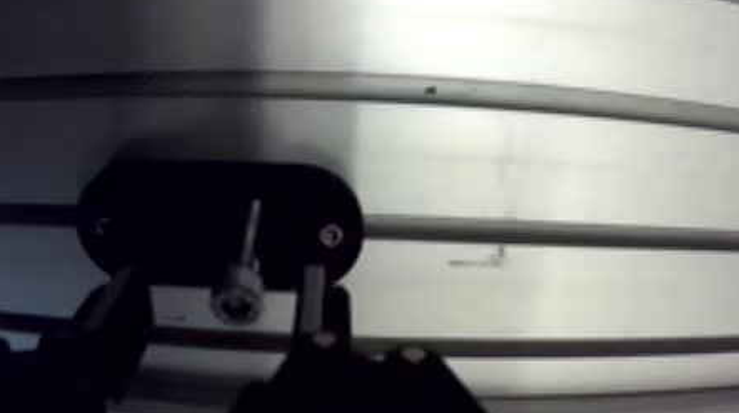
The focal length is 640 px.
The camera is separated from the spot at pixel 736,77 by 21.2 cm.
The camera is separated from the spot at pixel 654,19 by 20.5 cm.
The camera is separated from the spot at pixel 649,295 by 24.1 cm.
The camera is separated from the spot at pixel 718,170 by 22.4 cm.
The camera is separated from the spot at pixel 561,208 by 22.8 cm.
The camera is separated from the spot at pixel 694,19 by 20.4 cm.
